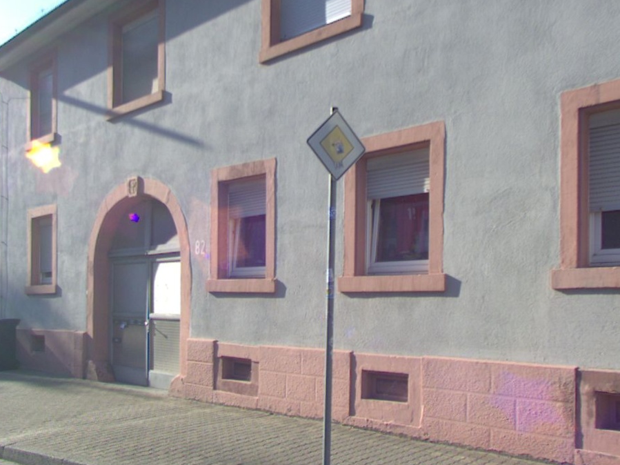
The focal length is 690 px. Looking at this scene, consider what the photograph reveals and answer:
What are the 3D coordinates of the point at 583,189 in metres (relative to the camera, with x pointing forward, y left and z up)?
(6.19, -2.38, 0.36)

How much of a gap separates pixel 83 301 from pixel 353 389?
6768 millimetres

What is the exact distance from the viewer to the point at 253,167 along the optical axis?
9.31 meters

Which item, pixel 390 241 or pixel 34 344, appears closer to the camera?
pixel 390 241

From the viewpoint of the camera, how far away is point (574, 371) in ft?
19.5

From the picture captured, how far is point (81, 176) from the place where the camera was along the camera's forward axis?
12.8 meters

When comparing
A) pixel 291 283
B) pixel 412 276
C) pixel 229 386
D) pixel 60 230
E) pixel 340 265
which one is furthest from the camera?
pixel 60 230

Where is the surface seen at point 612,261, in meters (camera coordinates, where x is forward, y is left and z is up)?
(6.14, -2.63, -0.25)

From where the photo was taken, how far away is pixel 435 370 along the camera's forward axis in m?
7.00

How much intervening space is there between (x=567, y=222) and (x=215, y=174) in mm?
5193

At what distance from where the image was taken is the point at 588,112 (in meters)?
6.30

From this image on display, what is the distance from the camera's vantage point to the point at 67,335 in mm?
12694

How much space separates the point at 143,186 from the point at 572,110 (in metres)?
7.09

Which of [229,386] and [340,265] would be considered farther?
[229,386]

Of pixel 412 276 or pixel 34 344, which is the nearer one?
pixel 412 276

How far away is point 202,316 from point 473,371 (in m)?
4.51

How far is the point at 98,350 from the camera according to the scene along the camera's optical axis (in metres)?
12.3

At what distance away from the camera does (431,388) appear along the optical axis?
6.98m

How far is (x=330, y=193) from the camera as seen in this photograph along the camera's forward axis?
27.3ft

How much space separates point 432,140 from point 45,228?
9.65m

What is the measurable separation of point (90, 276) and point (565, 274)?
8.89 m

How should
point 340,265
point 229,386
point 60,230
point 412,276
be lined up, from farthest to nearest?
point 60,230
point 229,386
point 340,265
point 412,276

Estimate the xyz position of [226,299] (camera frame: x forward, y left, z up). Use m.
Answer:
(9.54, 1.17, -0.92)
